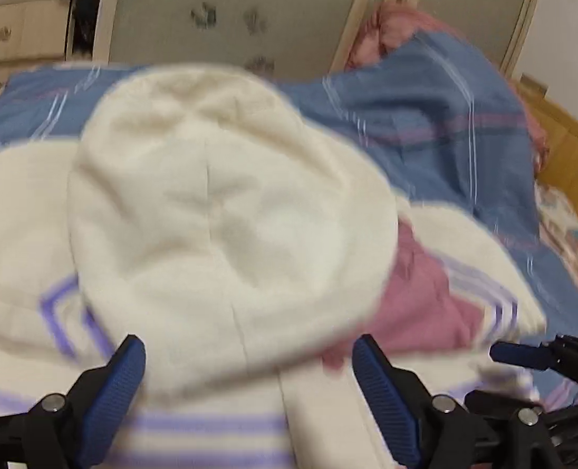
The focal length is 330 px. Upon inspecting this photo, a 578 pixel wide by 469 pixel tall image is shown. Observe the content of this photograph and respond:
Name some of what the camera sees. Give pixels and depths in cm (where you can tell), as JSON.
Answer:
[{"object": "blue bed cover", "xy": [432, 118], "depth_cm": 68.9}, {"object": "hoodie", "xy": [237, 234]}]

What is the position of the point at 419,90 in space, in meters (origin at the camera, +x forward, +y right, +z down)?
(0.696, 0.327, -0.352)

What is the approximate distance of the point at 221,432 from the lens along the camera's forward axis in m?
0.137

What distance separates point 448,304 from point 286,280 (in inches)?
6.14

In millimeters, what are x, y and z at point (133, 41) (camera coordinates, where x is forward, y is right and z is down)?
(761, -436, -585)

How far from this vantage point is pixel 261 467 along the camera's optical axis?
128 millimetres

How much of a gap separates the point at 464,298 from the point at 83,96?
586mm

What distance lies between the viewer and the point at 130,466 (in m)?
0.104

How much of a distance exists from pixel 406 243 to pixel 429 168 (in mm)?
533

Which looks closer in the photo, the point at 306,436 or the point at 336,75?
the point at 306,436

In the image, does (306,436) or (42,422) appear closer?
(42,422)

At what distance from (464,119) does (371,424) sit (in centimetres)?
71.7

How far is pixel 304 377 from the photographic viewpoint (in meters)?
0.184

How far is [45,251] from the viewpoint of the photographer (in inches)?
6.48

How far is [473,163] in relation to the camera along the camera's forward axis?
0.692m

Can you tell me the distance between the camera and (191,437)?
0.422 feet

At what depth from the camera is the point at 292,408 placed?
163mm

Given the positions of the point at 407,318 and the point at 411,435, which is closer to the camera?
the point at 411,435
